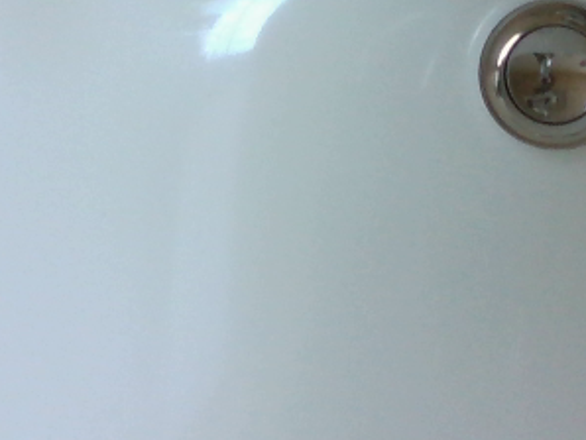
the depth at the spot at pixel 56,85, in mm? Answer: around 304 millimeters
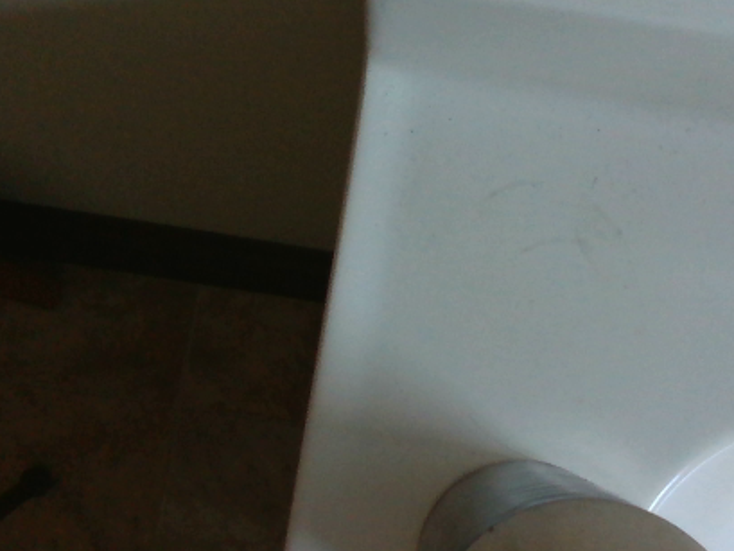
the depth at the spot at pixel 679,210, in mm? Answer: around 343 millimeters
